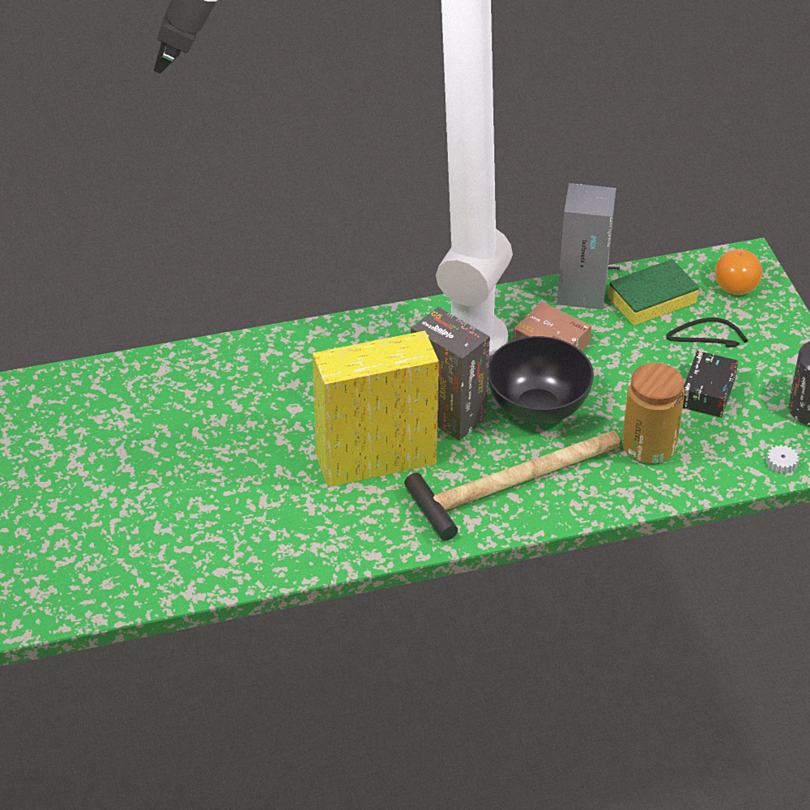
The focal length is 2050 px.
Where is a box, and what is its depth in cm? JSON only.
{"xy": [376, 407], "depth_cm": 275.8}
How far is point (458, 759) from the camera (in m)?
3.491
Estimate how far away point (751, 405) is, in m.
2.959
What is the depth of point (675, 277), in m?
3.107
